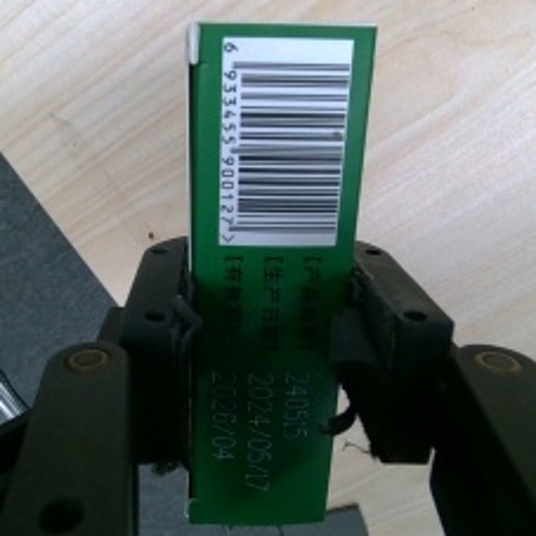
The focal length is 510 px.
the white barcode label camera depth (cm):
8.0
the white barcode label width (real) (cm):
2.0
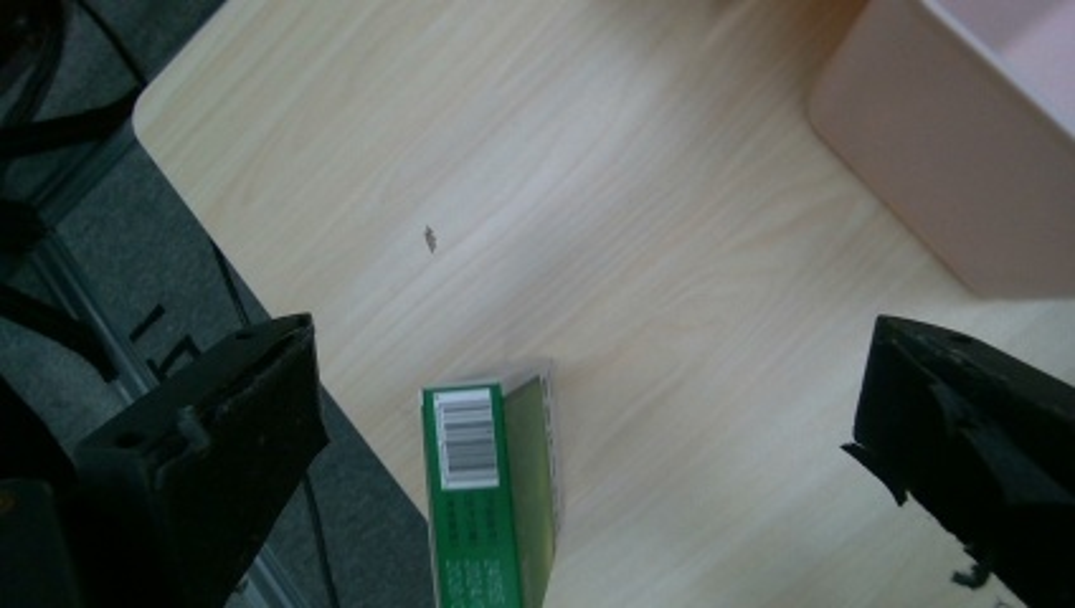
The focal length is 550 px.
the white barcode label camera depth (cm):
17.8
